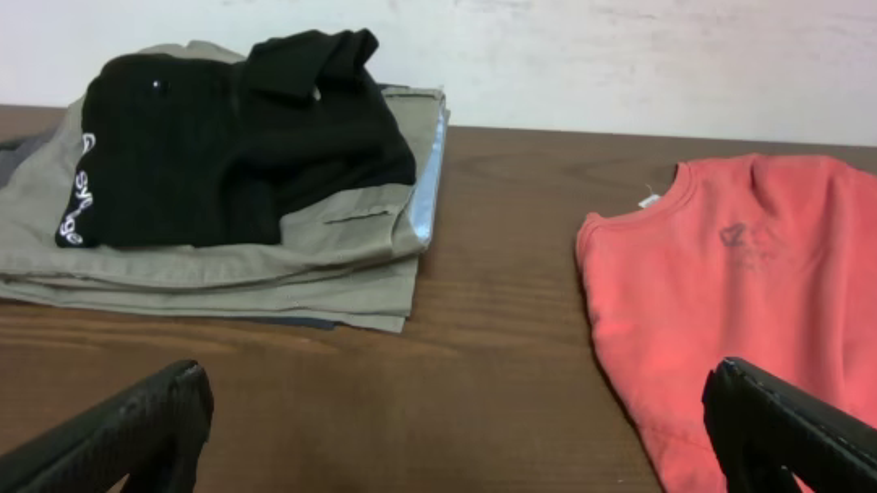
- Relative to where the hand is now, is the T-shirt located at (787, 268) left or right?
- right
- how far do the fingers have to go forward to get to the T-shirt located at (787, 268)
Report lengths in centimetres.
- 27.6 cm
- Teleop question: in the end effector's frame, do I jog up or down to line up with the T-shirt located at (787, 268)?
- down
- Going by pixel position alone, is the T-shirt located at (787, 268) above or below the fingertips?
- above
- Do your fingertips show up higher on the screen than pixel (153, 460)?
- yes
